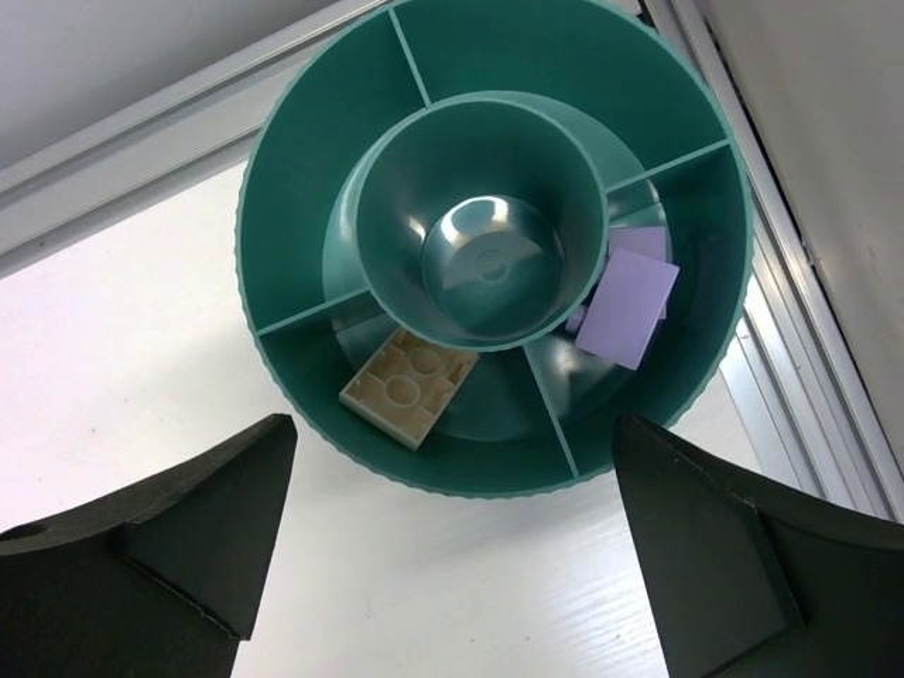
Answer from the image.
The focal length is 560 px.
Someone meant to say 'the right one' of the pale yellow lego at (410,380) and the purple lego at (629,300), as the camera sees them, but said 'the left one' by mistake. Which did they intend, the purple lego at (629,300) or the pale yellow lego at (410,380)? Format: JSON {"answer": "the purple lego"}
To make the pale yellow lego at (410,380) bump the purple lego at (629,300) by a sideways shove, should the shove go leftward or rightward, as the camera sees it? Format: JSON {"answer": "rightward"}
